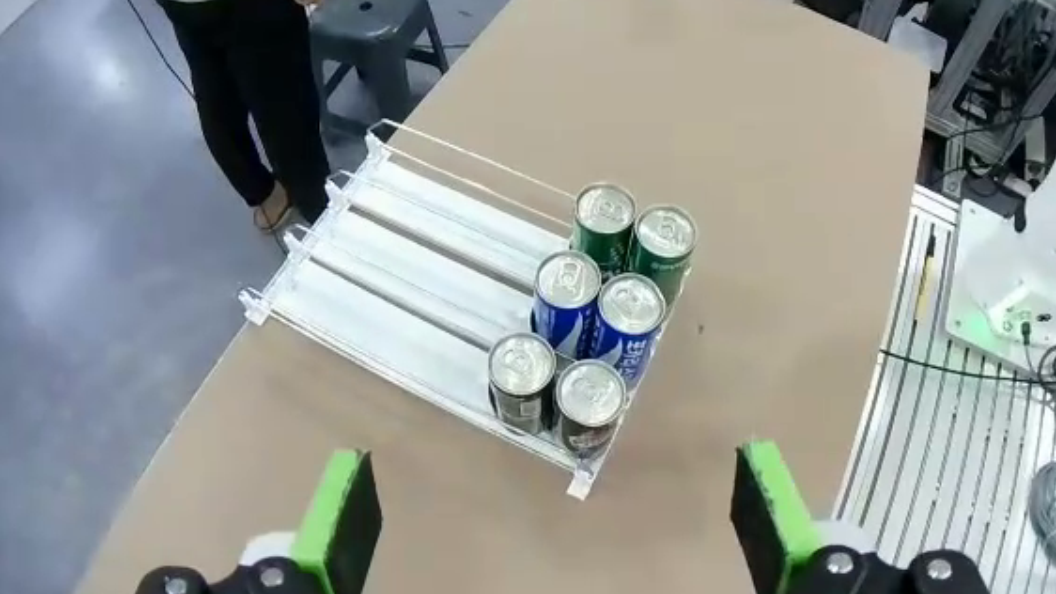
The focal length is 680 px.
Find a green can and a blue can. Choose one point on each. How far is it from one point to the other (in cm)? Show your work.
Green can: pixel (605, 209), depth ≈ 55.6 cm
Blue can: pixel (568, 275), depth ≈ 52.4 cm
Difference across the image ≈ 6.1 cm
Depth difference = 55.6 - 52.4 = 3.2 cm
Distance = √(difference across the image² + depth difference²) = √(6.1² + 3.2²) = 6.9 cm
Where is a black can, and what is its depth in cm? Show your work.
Location: (523, 363)
Edge pixels: (489, 383), (553, 383)
Size in pixels = 553 - 489 = 64 px
Real size ≈ 4.7 cm
Depth = focal length · real size / size in pixels = 680 · 4.7 / 64 = 49.9 cm
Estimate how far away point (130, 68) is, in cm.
208.0
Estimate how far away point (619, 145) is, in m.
0.773
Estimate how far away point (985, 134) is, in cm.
178.1
